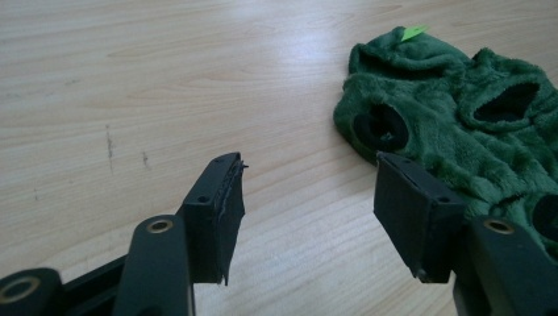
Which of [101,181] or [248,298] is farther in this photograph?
[101,181]

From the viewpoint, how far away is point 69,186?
0.176 metres

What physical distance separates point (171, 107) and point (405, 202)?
7.47 inches

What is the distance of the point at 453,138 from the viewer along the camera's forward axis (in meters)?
0.191

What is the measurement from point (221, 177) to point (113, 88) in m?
0.191

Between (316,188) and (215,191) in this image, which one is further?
(316,188)

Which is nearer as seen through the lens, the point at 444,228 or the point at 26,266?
the point at 444,228

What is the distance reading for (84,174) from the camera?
182 millimetres

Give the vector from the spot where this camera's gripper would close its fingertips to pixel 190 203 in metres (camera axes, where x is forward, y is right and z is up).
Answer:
(-0.043, -0.031, -0.004)

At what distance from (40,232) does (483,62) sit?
0.339 metres

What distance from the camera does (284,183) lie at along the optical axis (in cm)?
19.2

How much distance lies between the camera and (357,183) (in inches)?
7.78

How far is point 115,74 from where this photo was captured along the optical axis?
9.18 inches

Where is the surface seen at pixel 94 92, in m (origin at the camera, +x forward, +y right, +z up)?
(0.220, -0.144, 0.051)

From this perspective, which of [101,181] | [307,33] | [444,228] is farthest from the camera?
[307,33]

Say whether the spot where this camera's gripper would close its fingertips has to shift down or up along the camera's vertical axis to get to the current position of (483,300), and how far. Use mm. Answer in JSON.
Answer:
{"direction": "down", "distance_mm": 23}

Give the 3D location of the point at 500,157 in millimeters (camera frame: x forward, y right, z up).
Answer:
(194, 152, 1)

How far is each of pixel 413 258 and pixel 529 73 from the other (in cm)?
23.5

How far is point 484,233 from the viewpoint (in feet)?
0.204

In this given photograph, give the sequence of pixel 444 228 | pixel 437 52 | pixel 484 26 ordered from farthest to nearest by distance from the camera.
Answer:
pixel 484 26, pixel 437 52, pixel 444 228

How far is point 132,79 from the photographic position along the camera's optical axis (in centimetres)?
23.1

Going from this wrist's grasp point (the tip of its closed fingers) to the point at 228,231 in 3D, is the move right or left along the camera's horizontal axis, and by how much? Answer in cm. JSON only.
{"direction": "left", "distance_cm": 2.4}

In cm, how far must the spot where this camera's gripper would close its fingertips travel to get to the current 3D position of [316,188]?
8.1

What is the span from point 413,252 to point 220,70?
0.217 m

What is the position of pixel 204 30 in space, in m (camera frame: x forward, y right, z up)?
(0.277, -0.073, 0.124)

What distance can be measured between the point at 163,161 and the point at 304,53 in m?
0.165

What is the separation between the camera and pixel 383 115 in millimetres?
186
